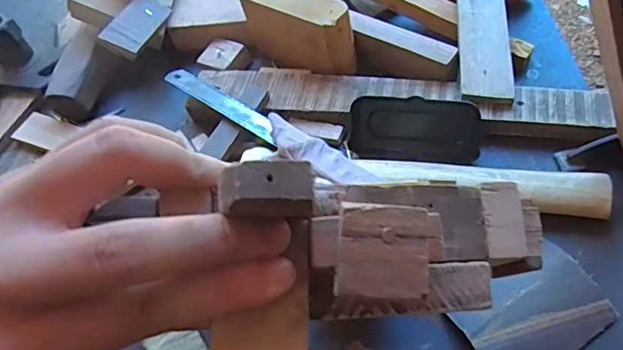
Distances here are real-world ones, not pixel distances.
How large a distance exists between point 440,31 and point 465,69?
109 millimetres

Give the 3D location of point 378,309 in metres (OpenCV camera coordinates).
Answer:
(0.027, 0.052, 0.199)

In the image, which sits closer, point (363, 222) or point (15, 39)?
point (363, 222)

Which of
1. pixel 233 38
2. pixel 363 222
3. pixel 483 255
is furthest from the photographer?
pixel 233 38

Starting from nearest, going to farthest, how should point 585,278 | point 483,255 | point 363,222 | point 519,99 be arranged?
point 363,222, point 483,255, point 585,278, point 519,99

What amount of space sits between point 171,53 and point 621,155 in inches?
17.19

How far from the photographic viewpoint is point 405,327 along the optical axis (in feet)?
1.185

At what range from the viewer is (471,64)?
44.3 centimetres

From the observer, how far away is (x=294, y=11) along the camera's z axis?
0.465 meters

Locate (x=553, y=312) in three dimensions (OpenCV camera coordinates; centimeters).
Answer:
(16.6, 9.4, 33.6)

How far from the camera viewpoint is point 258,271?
0.178m

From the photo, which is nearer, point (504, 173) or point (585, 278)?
point (585, 278)

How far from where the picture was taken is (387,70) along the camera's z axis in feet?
1.572

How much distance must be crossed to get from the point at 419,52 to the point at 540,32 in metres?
0.149

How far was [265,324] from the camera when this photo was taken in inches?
7.28

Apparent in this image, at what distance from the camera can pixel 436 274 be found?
0.670 feet

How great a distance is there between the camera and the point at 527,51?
1.542ft

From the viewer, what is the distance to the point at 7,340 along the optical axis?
0.171 meters

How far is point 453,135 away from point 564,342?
0.180 m

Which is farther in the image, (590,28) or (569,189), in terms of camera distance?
(590,28)

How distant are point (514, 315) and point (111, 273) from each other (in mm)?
273

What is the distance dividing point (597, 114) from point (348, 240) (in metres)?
0.335

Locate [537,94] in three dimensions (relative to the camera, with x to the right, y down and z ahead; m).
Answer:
(0.198, -0.071, 0.432)
